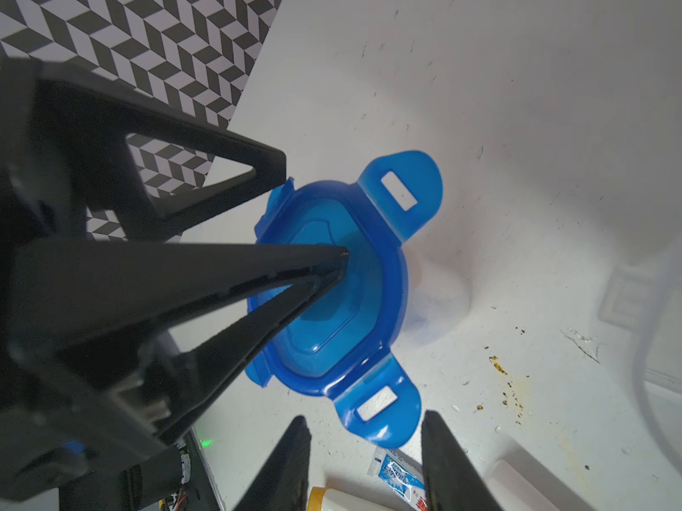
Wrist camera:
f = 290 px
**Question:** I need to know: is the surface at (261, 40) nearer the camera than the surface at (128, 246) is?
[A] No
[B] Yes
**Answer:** A

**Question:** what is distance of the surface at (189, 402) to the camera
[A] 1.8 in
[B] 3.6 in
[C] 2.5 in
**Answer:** B

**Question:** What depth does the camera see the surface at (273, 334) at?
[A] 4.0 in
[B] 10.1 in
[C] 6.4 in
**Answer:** A

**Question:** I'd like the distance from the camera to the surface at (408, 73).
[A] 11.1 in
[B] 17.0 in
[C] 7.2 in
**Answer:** A

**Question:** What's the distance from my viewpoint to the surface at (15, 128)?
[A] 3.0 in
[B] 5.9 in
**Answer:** A

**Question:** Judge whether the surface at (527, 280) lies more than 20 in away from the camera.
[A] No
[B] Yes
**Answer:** A

